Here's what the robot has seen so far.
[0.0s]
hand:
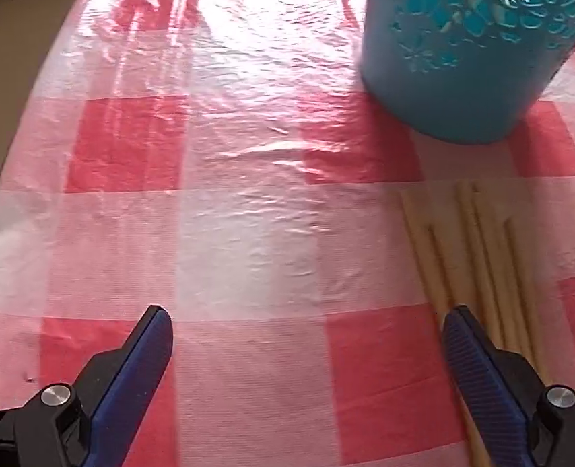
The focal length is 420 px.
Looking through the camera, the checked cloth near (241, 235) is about 17cm away.
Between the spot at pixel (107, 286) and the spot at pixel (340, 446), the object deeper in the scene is the spot at pixel (107, 286).
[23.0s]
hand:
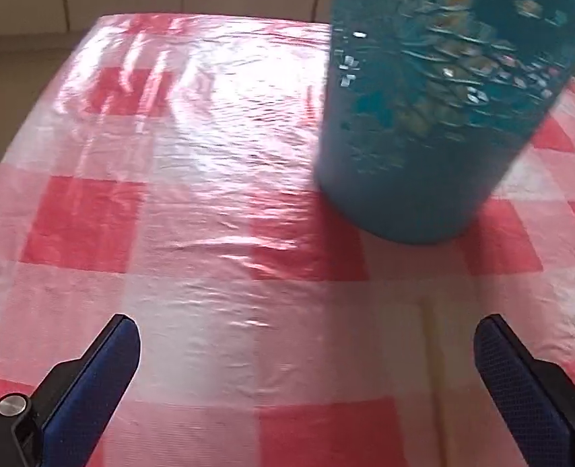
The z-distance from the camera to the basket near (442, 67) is 13cm.
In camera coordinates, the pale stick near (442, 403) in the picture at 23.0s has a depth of 15cm.
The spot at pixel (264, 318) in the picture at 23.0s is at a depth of 17cm.
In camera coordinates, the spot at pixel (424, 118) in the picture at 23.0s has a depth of 15cm.
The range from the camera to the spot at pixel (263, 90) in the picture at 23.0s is 28cm.
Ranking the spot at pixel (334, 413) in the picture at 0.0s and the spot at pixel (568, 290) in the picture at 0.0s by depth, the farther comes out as the spot at pixel (568, 290) in the picture at 0.0s.
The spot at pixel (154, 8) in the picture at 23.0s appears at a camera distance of 101cm.
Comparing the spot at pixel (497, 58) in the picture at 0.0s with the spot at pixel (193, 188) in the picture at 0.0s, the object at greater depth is the spot at pixel (193, 188) in the picture at 0.0s.
